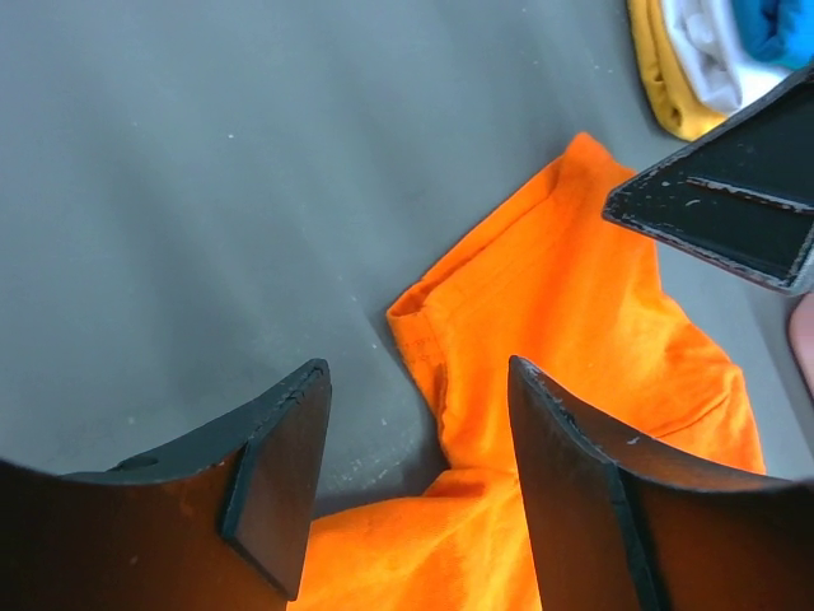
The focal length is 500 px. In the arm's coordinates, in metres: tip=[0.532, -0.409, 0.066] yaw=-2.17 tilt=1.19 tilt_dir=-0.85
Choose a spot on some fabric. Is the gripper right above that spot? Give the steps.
Fabric: pixel (728, 79)
Going straight down, the gripper lands at: (367, 380)
Offset right in the picture ~ 0.190 m
Offset up in the picture ~ 0.170 m
Picture right, in the arm's axes = (cos(yaw), sin(yaw)) = (cos(-2.17), sin(-2.17)) = (-0.564, -0.826)
Picture up, in the arm's axes = (-sin(yaw), cos(yaw)) = (0.826, -0.564)
Move = offset right * picture right + offset up * picture up = 0.190 * (-0.564, -0.826) + 0.170 * (0.826, -0.564) = (0.033, -0.253) m
Target = tip + move = (0.532, -0.409) + (0.033, -0.253) = (0.565, -0.662) m
Length of the move = sqrt(0.033**2 + (-0.253)**2) = 0.255 m
Lined up (within 0.02 m)? 0.255 >= 0.02, so no
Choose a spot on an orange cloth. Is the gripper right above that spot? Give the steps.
Orange cloth: pixel (550, 285)
Going straight down, the gripper lands at: (367, 380)
Offset right in the picture ~ 0.086 m
Offset up in the picture ~ 0.046 m
Picture right, in the arm's axes = (cos(yaw), sin(yaw)) = (cos(-2.17), sin(-2.17)) = (-0.564, -0.826)
Picture up, in the arm's axes = (-sin(yaw), cos(yaw)) = (0.826, -0.564)
Move = offset right * picture right + offset up * picture up = 0.086 * (-0.564, -0.826) + 0.046 * (0.826, -0.564) = (-0.011, -0.097) m
Target = tip + move = (0.532, -0.409) + (-0.011, -0.097) = (0.521, -0.506) m
Length of the move = sqrt((-0.011)**2 + (-0.097)**2) = 0.098 m
Lined up (within 0.02 m)? 0.098 >= 0.02, so no
